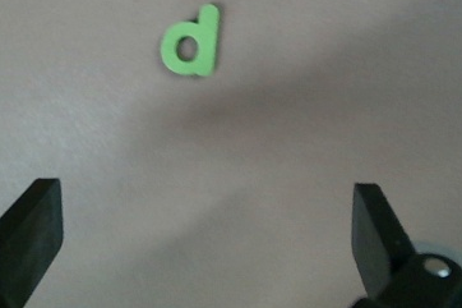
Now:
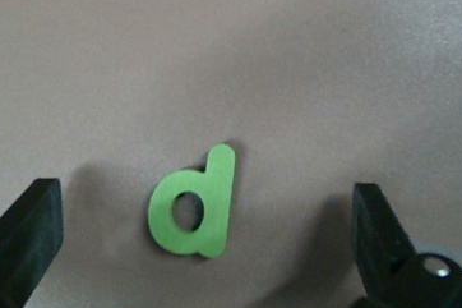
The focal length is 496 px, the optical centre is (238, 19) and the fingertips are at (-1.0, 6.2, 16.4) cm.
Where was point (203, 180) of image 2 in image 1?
[197, 29]
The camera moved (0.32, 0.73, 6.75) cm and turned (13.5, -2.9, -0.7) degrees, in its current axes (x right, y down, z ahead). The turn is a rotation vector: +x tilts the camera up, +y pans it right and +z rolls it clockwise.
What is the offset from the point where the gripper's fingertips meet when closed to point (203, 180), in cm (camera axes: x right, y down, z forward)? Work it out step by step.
In image 1: (197, 29)
Lens distortion: small
Without the rotation = (197, 29) rotated by (-13.5, 2.9, 0.7) degrees = (221, 148)
Shift in y = 148 - 180 = -32 px
Pixels from centre = 148 - 19 = 129 px
Depth = (focal length × move down - pixels from centre × move ahead) / shift = (496 × 0.73 - 129 × 6.75) / (-32) = (362.08 - 870.75) / (-32) = -508.67 / (-32) = 15.9 cm
Right of the camera = (x - centre x) × depth / focal length = (203 - 238) × 15.9 / 496 = -1.1 cm
Down from the camera = (y - centre y) × depth / focal length = (180 - 19) × 15.9 / 496 = 5.2 cm
Offset = (right, down, depth) - fingertips = (-1.1, 5.2, 15.9) - (-1.0, 6.2, 16.4) = (-0.1, -1.0, -0.5) cm
Would closing now pinch that exact spot? maybe
